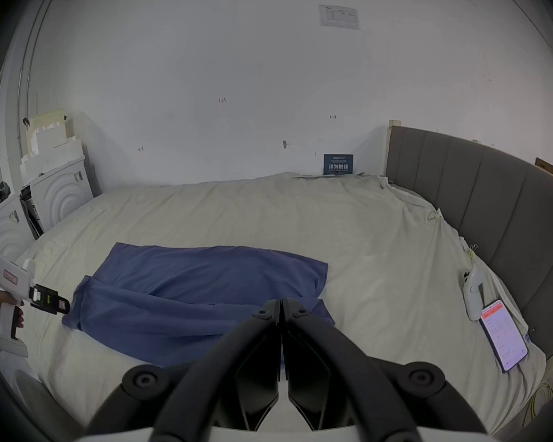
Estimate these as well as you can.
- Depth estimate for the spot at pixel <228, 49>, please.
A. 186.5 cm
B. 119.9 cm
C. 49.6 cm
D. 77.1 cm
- D.
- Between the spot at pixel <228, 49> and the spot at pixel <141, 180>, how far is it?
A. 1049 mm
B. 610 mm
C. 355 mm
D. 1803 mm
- A.
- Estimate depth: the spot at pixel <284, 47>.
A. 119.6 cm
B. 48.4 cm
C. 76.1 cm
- C.
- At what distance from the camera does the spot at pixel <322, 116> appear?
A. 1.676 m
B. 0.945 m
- B.
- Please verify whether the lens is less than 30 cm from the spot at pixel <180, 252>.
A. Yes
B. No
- B.
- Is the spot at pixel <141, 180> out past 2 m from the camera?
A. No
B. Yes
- A.
